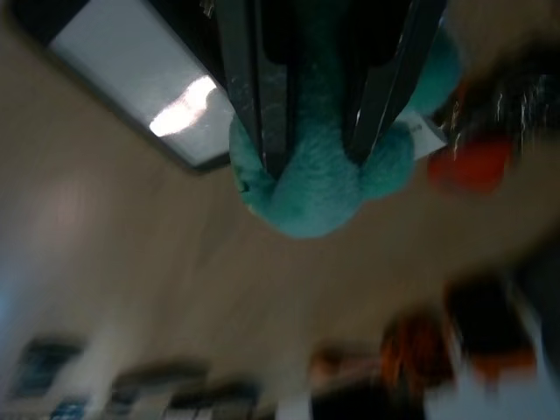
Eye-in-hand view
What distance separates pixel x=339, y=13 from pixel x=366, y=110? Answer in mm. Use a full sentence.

The distance from pixel x=339, y=13 to pixel x=366, y=110 is 22 millimeters.

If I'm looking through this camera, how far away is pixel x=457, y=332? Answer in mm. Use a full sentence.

The range from the camera to pixel x=457, y=332 is 347 millimeters.

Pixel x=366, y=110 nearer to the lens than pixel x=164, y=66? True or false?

true

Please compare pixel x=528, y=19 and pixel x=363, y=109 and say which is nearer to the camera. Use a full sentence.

Depth-wise, of pixel x=528, y=19 and pixel x=363, y=109, the nearer is pixel x=363, y=109.

